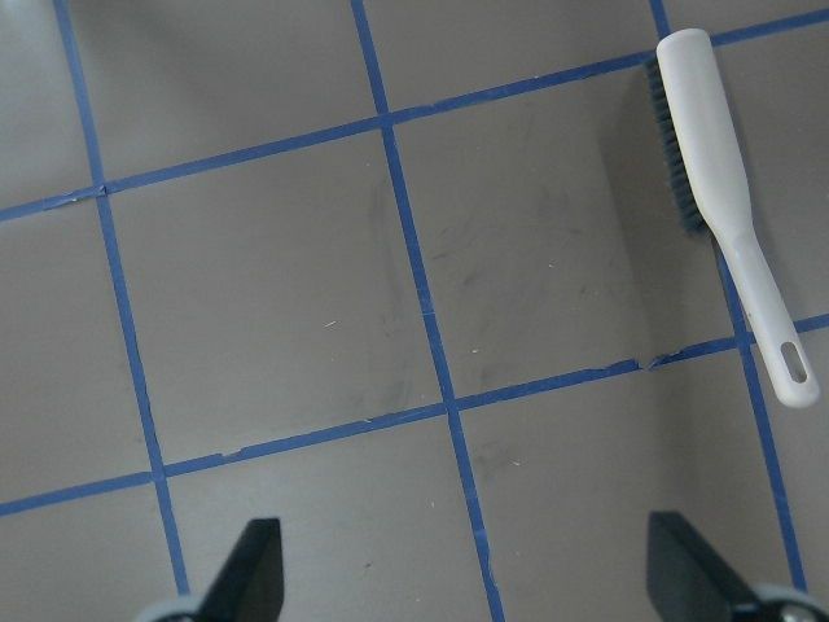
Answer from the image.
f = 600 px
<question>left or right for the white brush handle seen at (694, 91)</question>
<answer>Right.</answer>
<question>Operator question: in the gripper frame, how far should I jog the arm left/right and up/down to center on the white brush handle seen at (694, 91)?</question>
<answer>Right by 18.3 cm, then up by 18.7 cm.</answer>
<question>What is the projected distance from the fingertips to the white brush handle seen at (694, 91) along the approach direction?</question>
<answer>About 29.0 cm.</answer>
